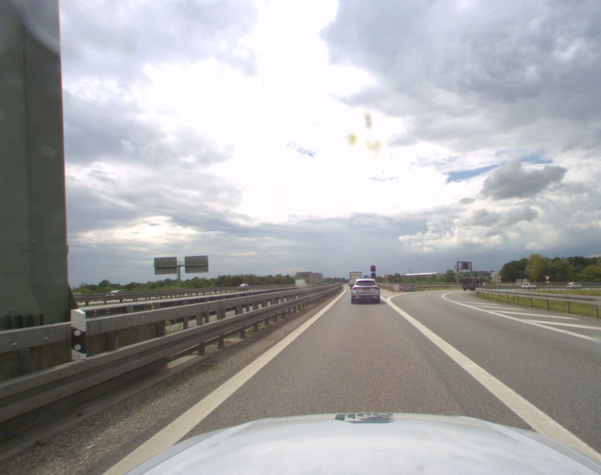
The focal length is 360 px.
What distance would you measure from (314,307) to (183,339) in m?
15.1

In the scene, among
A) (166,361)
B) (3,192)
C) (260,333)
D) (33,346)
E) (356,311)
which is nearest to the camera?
(33,346)

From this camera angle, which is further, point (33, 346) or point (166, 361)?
point (166, 361)

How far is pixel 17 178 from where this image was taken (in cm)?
514

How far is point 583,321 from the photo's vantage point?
10.3m

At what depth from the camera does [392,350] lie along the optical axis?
7.19 m

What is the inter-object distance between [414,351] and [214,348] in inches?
193

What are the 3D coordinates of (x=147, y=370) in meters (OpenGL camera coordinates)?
(-2.34, -2.10, -5.91)

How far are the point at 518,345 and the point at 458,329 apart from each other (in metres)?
2.59

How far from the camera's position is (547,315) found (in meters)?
12.5

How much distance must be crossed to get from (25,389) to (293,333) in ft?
24.0

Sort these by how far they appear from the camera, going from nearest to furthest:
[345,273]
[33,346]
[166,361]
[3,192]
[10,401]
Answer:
[10,401], [33,346], [3,192], [166,361], [345,273]

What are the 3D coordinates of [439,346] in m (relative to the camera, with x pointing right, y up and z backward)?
(3.14, -2.39, -7.35)

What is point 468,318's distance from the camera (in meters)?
12.2

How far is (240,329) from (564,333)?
878 cm

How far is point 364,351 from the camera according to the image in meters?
7.21

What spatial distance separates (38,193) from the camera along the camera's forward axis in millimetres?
5257

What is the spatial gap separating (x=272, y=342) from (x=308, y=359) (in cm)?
259

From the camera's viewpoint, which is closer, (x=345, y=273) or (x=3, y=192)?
(x=3, y=192)

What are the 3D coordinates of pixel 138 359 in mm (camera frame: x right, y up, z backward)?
(-2152, -1675, -5173)

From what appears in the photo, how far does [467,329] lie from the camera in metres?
9.54

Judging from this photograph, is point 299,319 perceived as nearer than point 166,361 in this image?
No

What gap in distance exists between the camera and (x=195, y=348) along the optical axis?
740 cm
